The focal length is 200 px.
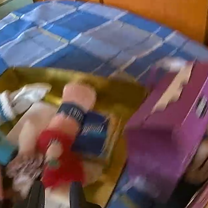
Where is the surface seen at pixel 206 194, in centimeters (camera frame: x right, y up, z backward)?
(9.6, -7.4, -15.2)

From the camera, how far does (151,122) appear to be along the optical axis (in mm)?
156

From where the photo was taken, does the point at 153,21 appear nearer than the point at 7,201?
No

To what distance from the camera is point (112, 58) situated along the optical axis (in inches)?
16.84

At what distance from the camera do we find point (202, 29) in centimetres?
44.1

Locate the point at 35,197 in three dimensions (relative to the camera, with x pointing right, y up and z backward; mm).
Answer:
(-32, -45, -87)

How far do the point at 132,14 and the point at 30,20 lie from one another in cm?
35.5

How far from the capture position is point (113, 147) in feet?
0.878

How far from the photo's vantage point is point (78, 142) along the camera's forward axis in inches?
10.67

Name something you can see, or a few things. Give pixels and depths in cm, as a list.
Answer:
- red doll (61, 162): 19.8 cm

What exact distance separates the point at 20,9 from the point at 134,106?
714 millimetres

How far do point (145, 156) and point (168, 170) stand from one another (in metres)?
0.025

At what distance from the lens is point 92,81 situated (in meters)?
0.335

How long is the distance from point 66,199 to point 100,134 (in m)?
0.110

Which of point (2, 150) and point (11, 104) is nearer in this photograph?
point (2, 150)

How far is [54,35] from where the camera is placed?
53.9cm

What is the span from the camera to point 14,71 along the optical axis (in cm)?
38.4

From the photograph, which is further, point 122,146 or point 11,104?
point 11,104
